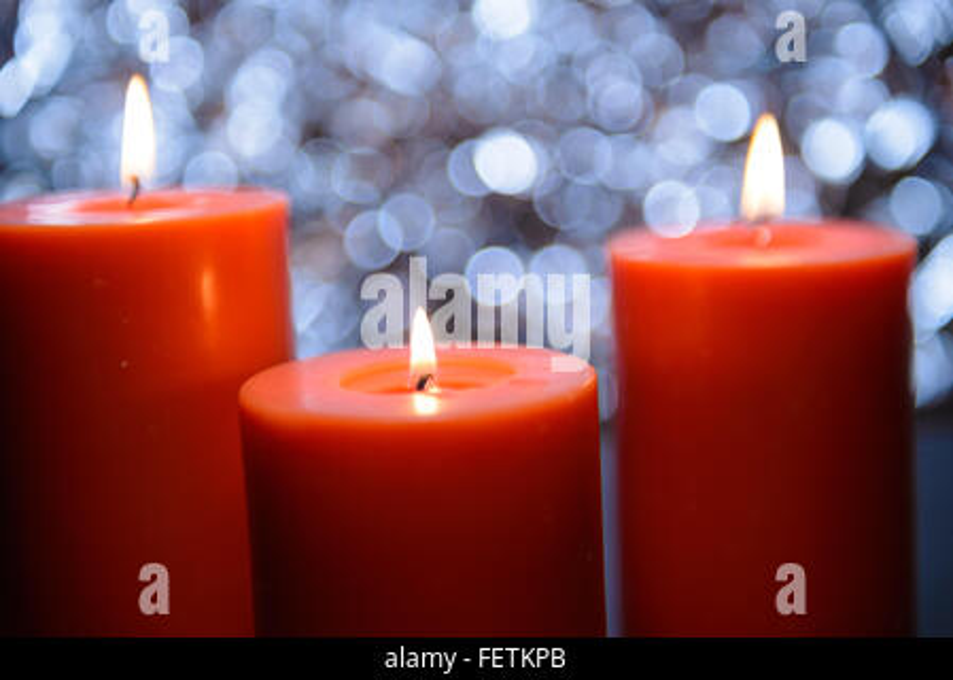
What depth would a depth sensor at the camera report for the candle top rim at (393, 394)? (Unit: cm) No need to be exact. around 39 cm
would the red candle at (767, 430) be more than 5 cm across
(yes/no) yes
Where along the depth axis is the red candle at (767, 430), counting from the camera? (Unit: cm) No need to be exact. around 39 cm
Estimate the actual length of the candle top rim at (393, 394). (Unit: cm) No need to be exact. around 7 cm
